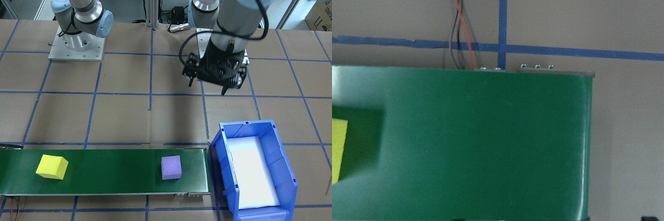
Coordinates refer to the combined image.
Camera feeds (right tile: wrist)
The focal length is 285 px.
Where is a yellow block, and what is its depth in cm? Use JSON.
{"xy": [337, 149], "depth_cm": 26.7}
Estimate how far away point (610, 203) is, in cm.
37.0
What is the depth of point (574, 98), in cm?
29.0
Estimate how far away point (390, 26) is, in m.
0.344
